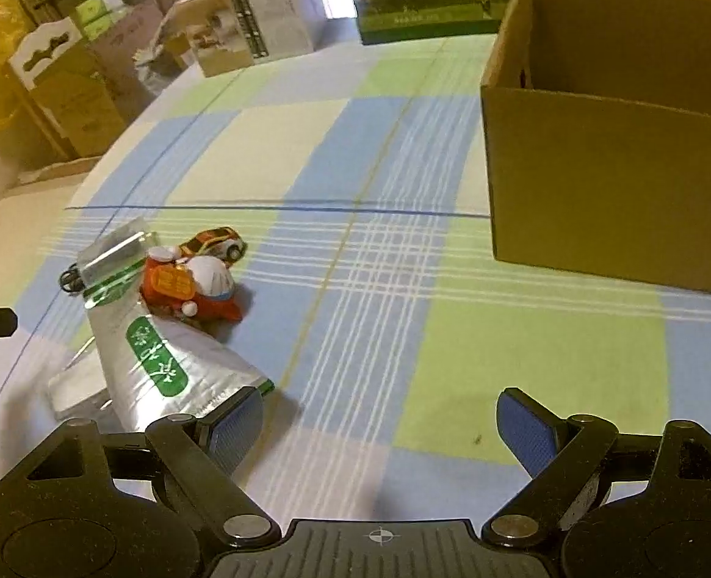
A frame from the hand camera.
Camera-to-white box at pixel (254,16) range? Tell me briefly.
21.1in from the camera.
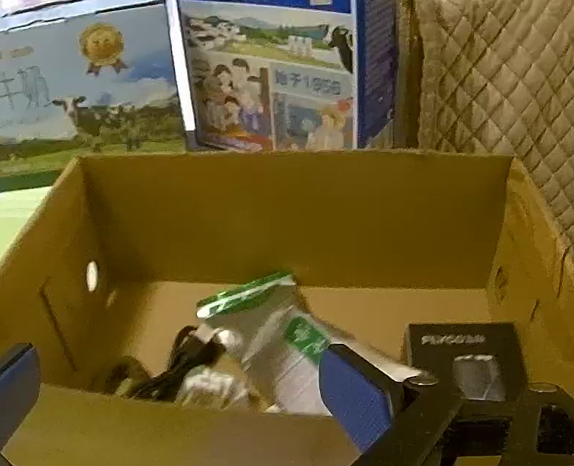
Camera-to-open cardboard box at pixel (292,162) range? Tell me briefly.
15.3in from the camera.
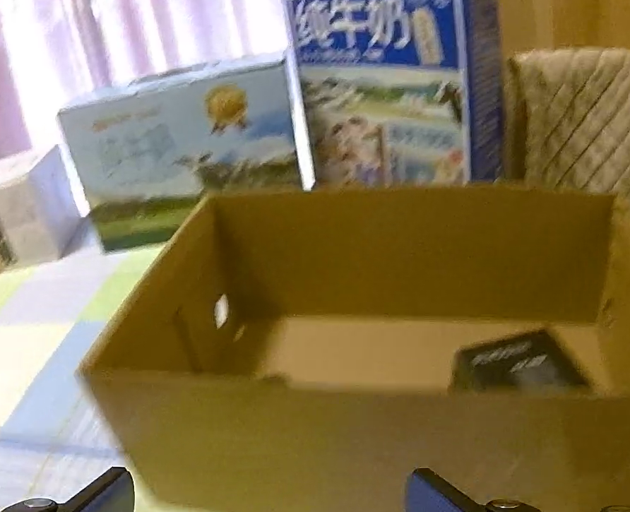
Camera-to-surface at (247,347) range? Tell me briefly.
17.9in from the camera.
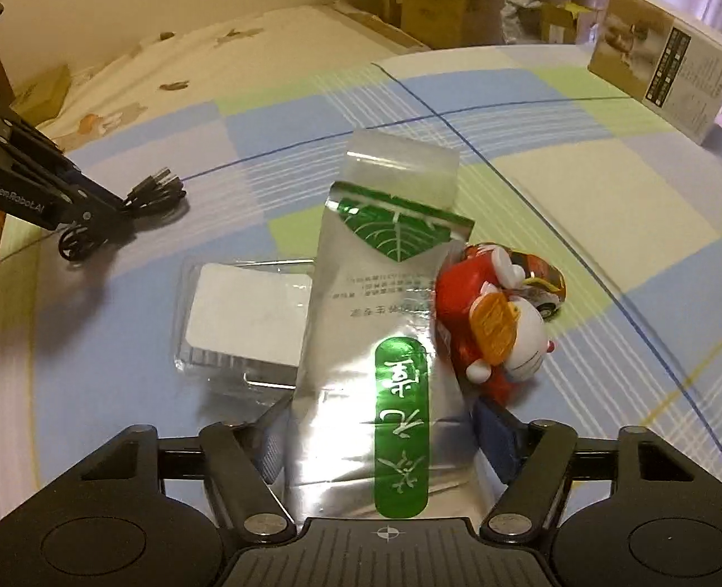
Camera-to-small toy car at pixel (542,281) range? Tell me briefly.
8.0in from the camera.
